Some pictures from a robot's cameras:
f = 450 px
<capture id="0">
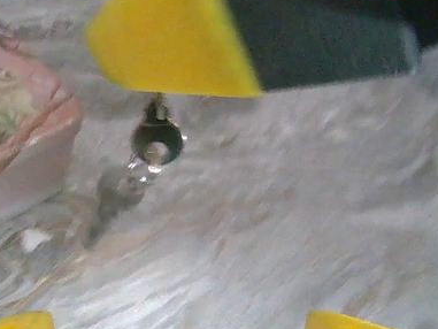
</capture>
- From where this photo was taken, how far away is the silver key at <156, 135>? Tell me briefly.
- About 0.120 meters.
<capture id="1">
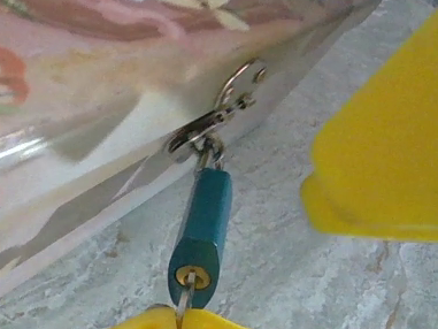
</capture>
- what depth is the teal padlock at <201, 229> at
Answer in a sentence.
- The depth is 0.097 meters.
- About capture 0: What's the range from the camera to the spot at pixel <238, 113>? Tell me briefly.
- Maybe 0.499 meters.
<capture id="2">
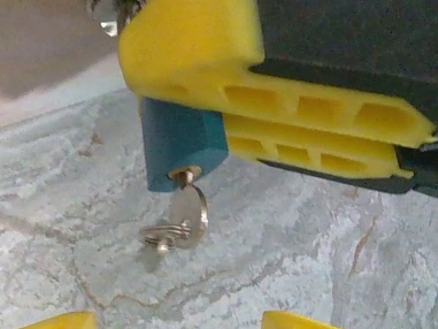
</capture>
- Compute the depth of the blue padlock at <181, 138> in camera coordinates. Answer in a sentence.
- I'd say 0.096 meters.
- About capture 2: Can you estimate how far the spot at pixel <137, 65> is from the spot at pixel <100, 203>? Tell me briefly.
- Roughly 0.061 meters in a straight line.
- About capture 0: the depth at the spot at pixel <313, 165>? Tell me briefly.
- About 0.489 meters from the camera.
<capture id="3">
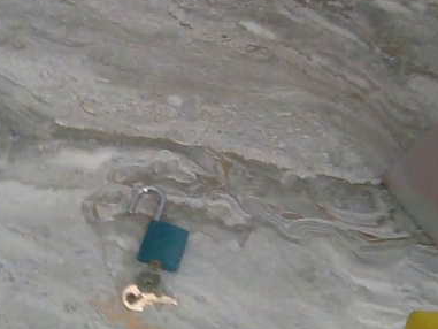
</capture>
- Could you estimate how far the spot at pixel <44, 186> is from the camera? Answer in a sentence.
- It's about 0.266 meters away.
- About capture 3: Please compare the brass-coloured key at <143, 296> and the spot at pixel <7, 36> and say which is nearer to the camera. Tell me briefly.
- Closer: the brass-coloured key at <143, 296>
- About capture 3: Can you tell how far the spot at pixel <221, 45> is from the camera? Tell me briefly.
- About 0.370 meters.
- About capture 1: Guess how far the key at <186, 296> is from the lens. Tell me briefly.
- About 0.091 meters from the camera.
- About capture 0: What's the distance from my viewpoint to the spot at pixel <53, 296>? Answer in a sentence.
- It's 0.300 meters away.
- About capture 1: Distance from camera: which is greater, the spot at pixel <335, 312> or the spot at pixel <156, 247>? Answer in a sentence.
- The spot at pixel <335, 312> is farther.
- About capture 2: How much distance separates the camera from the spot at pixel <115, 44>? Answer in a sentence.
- The depth is 0.144 meters.
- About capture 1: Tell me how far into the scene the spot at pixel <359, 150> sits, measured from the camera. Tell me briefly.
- Estimated at 0.067 meters.
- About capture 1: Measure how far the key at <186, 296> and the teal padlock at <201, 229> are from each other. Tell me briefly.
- 0.014 meters
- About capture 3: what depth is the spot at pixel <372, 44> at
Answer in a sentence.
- That's 0.419 meters.
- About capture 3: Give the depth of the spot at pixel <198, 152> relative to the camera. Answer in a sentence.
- That's 0.308 meters.
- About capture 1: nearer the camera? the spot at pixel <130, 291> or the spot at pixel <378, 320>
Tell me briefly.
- Closer: the spot at pixel <130, 291>
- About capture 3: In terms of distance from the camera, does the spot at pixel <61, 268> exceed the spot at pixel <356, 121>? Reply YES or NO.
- NO
